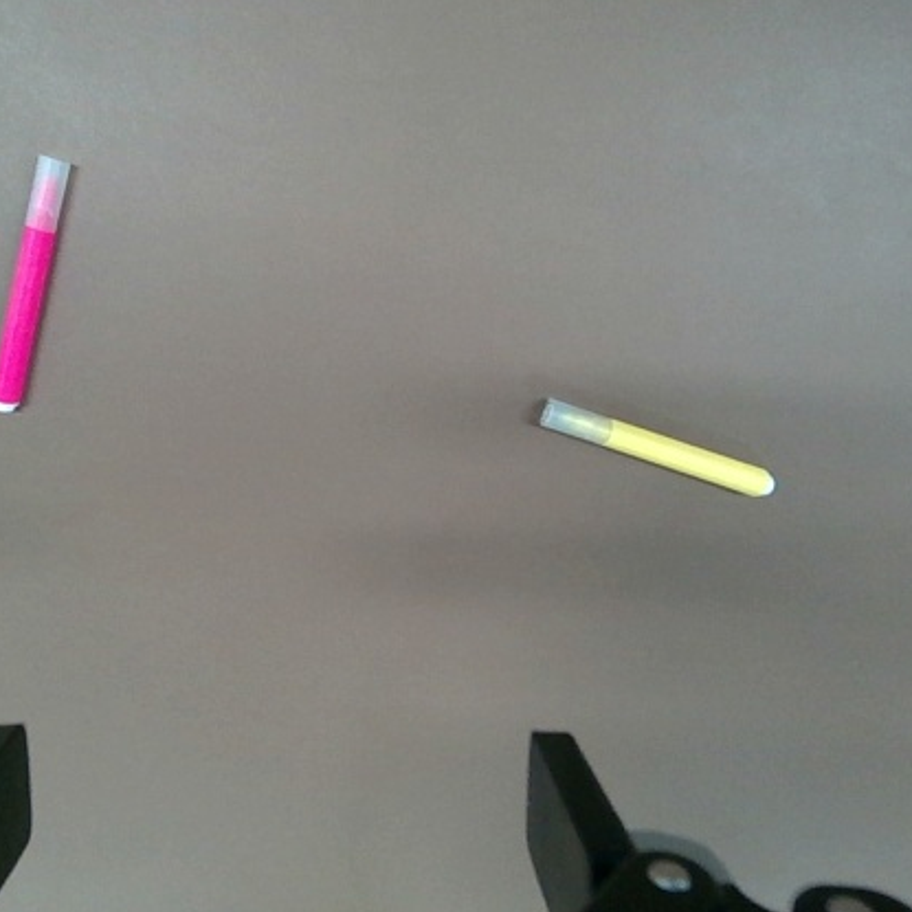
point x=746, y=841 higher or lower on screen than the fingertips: lower
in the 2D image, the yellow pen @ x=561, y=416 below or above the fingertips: above
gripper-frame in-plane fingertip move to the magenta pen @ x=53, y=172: left: 132 mm / up: 163 mm
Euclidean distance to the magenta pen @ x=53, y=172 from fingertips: 352 mm
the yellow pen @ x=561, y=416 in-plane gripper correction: right: 130 mm / up: 39 mm
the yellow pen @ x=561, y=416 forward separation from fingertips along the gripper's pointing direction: 297 mm
